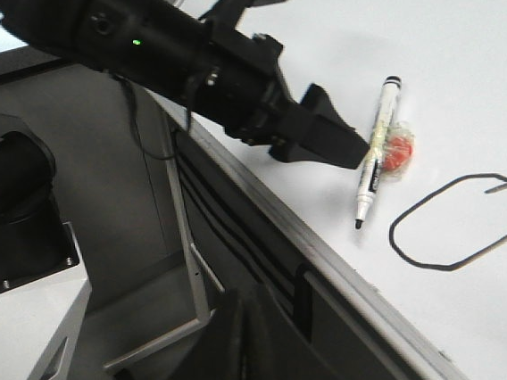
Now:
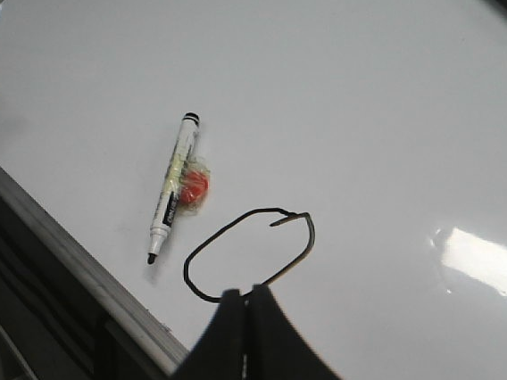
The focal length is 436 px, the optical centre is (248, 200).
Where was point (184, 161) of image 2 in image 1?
[387, 128]
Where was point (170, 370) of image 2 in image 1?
[381, 327]
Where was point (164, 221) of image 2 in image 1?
[370, 189]
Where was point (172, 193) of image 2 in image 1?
[376, 160]
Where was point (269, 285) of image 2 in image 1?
[483, 256]
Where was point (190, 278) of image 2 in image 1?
[396, 243]
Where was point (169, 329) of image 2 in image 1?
[377, 289]
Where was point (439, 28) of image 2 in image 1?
out of view
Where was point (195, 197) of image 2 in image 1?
[399, 163]
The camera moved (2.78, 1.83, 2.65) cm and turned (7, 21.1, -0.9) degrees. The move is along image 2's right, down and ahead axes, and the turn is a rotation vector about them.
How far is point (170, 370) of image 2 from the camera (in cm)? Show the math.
Same point in image 1: (381, 327)
Lens distortion: small
Without the rotation = (381, 327) rotated by (-7, -21.1, 0.9) degrees = (216, 382)
Shift in x = 216 - 170 = 46 px
Pixels from centre = 216 - 248 = -32 px
Depth = (focal length × move right - pixels from centre × move ahead) / shift = (436 × 2.78 - (-32) × 2.65) / 46 = (1212.08 - (-84.8)) / 46 = 1296.88 / 46 = 28.2 cm
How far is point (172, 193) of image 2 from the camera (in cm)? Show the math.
Same point in image 1: (376, 160)
Lens distortion: small
Without the rotation = (376, 160) rotated by (-7, -21.1, 0.9) degrees = (212, 215)
Shift in x = 212 - 172 = 40 px
Pixels from centre = 212 - 248 = -36 px
Depth = (focal length × move right - pixels from centre × move ahead) / shift = (436 × 2.78 - (-36) × 2.65) / 40 = (1212.08 - (-95.4)) / 40 = 1307.48 / 40 = 32.7 cm
